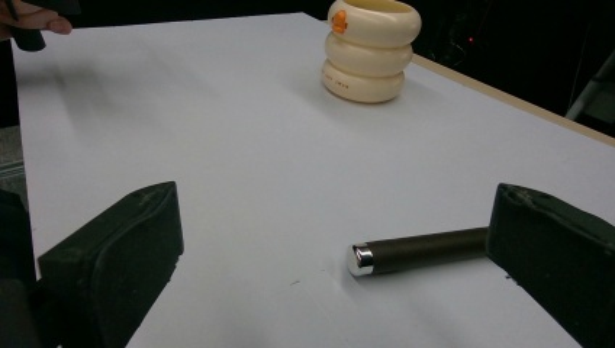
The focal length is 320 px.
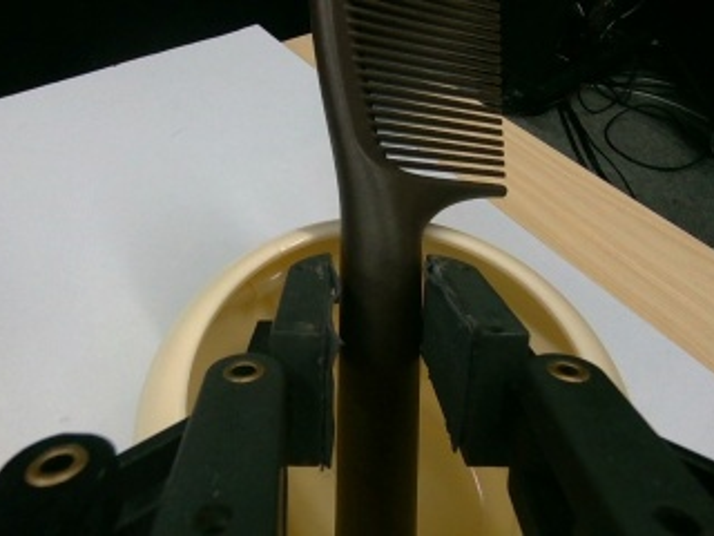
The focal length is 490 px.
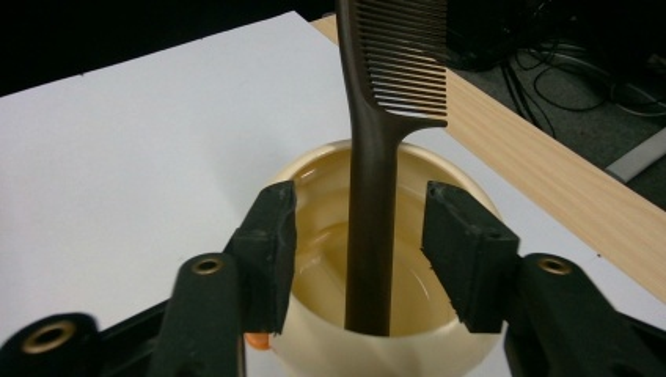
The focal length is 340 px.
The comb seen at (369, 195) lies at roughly 0.104 m from the camera.
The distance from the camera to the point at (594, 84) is 1.394 m.
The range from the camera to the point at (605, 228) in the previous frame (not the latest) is 0.291 m.
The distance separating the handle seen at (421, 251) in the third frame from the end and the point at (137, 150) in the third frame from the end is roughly 0.239 m.
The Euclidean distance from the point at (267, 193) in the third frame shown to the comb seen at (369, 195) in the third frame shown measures 0.031 m.
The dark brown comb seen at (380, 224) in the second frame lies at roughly 0.096 m from the camera.
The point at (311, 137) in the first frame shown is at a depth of 0.308 m.
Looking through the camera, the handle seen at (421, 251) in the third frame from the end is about 0.191 m away.
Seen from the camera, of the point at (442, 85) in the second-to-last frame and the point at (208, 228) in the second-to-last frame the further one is the point at (208, 228) in the second-to-last frame.
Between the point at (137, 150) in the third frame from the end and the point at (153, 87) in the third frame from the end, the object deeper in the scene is the point at (153, 87) in the third frame from the end.
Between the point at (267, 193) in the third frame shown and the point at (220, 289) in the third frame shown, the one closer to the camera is the point at (220, 289) in the third frame shown.
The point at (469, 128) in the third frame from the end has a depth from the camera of 0.351 m.
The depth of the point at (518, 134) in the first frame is 0.350 m.
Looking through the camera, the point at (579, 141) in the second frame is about 1.417 m away.
